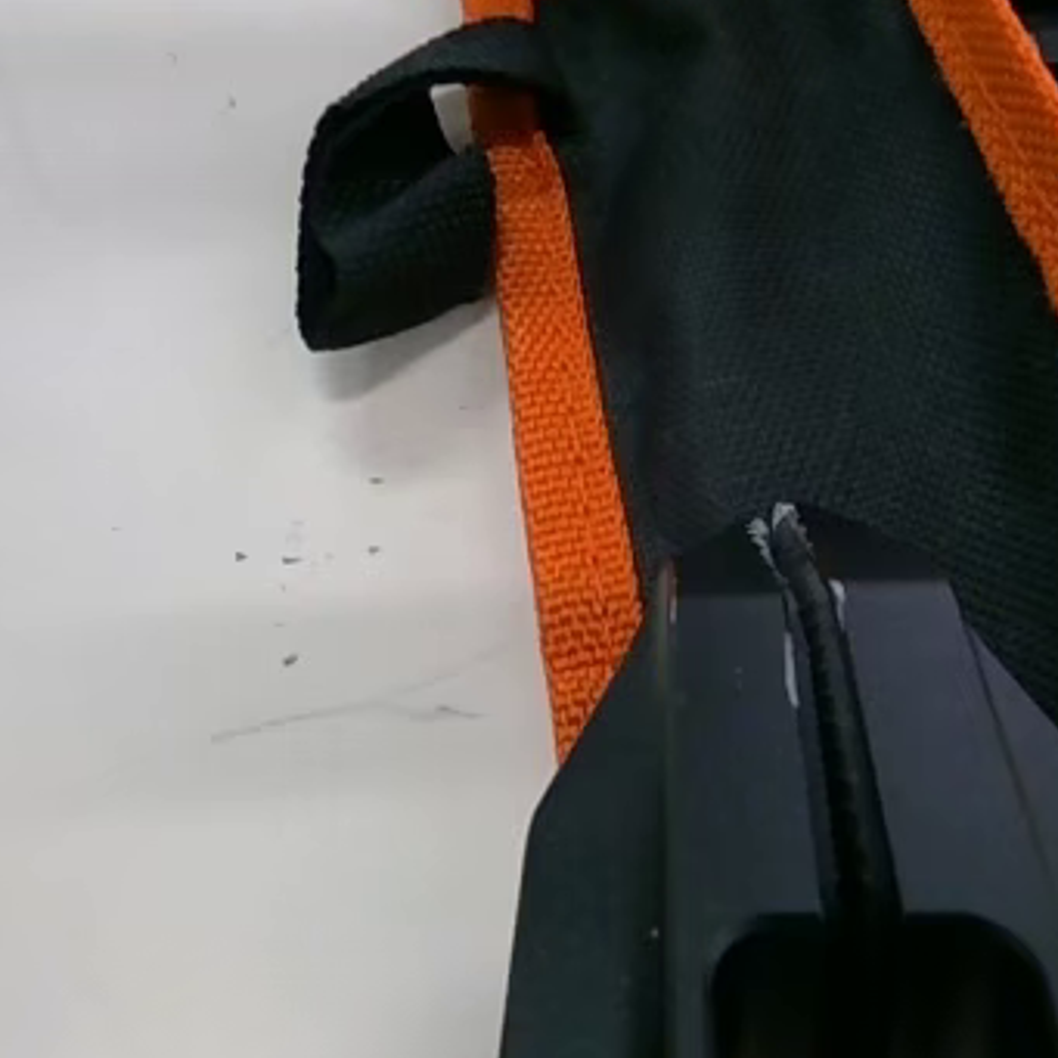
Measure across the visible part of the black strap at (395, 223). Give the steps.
True span ~ 3.8 cm
Opposite edges: (352, 343), (469, 25)
Span in pixels = sqrt((469 - 352)**2 + (343 - 25)**2) = 339 px
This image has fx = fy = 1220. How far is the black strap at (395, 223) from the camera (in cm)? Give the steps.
Depth = focal length * true span / span in pixels = 1220 * 3.8 / 339 = 13.7 cm
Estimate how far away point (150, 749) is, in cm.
10.9
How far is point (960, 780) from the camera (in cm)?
6.3
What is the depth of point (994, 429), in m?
0.109
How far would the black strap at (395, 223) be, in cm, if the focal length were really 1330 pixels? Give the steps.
Depth = focal length * true span / span in pixels = 1330 * 3.8 / 339 = 14.9 cm
